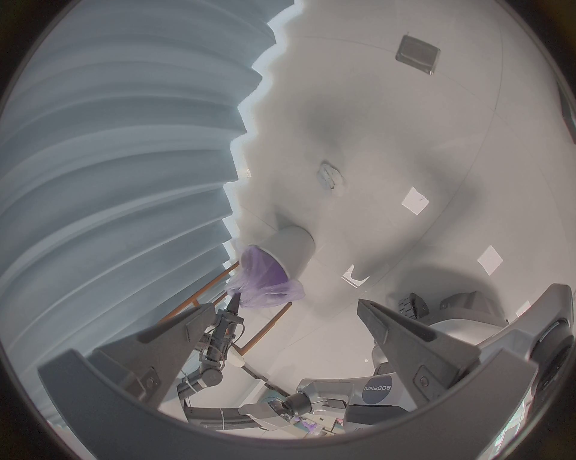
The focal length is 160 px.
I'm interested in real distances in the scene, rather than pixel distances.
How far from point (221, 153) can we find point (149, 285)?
744mm

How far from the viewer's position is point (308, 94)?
41.8cm

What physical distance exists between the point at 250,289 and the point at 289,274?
0.390ft

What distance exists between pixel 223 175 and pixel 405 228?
71.4cm

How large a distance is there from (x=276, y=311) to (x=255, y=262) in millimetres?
761

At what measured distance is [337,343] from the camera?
81.0 centimetres

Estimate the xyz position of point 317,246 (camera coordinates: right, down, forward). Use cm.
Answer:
(11.9, 6.0, 63.4)

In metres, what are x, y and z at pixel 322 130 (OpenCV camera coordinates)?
(0.112, -0.333, 0.450)

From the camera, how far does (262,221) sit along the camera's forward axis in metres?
0.753

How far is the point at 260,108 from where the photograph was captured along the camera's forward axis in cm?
52.7

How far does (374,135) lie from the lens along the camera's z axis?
37.7cm

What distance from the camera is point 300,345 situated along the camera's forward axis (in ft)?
3.437

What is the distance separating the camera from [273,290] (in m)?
0.393

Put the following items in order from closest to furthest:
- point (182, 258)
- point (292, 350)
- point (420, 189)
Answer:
1. point (420, 189)
2. point (182, 258)
3. point (292, 350)

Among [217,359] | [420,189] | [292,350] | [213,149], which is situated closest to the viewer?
[217,359]

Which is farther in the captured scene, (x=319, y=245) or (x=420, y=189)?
(x=319, y=245)

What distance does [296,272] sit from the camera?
0.486 m

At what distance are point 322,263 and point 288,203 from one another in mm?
290

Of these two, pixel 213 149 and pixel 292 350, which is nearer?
pixel 213 149

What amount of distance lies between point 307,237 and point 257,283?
28.8 cm

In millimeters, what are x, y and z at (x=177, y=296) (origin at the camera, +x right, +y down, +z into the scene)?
(-685, 404, 791)

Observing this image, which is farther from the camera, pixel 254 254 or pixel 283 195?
pixel 283 195

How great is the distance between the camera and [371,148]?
39.5 cm
